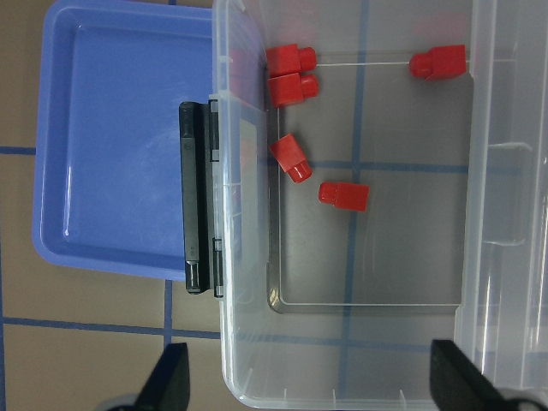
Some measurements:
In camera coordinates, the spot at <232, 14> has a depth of 34.0 centimetres.
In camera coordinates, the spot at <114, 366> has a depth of 54.5 centimetres.
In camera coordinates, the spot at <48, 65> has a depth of 48.5 centimetres.
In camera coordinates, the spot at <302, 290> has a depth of 51.5 centimetres.
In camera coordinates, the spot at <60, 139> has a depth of 50.7 centimetres.
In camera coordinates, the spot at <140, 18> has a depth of 47.7 centimetres.
